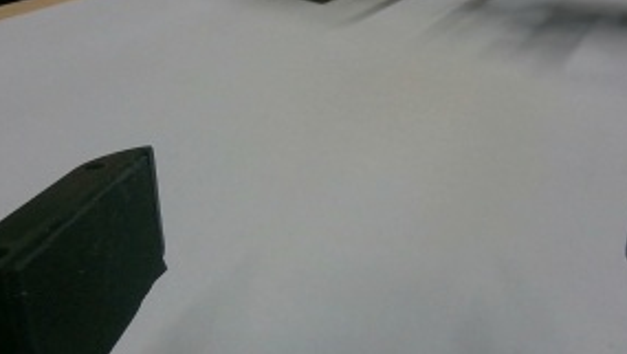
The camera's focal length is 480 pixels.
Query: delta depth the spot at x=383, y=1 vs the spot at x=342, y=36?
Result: 6.5 cm
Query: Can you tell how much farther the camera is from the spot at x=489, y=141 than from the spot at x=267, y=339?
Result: 9.1 cm
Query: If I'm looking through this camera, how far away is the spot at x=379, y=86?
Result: 31.1 cm
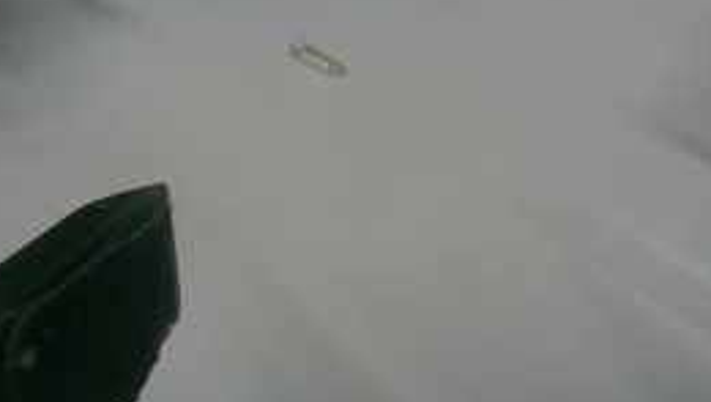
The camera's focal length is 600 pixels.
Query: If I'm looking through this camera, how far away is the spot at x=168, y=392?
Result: 18.2 cm
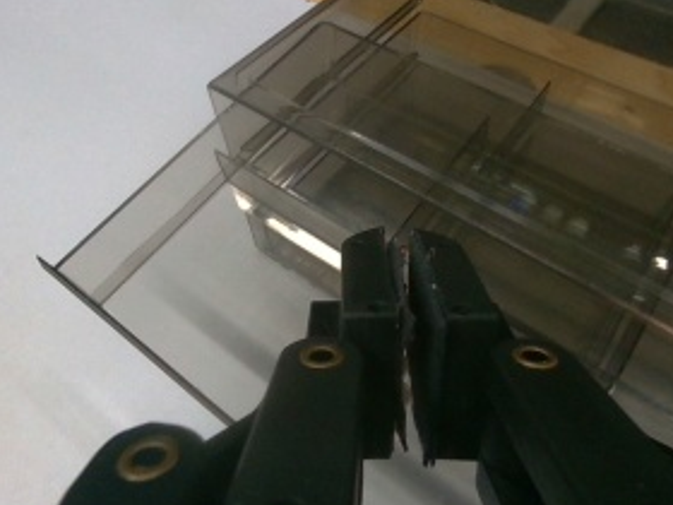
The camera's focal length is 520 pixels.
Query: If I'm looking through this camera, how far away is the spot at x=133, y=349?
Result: 24.1 cm
